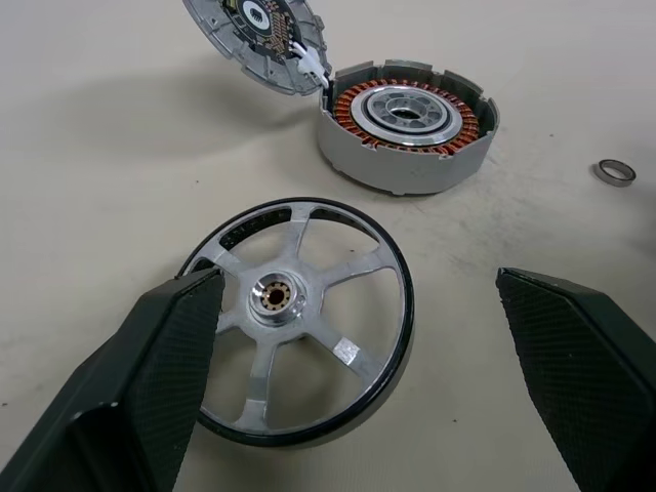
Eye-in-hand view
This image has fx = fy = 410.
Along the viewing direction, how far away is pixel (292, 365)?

0.136 metres.

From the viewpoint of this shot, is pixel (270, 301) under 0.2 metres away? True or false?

True.

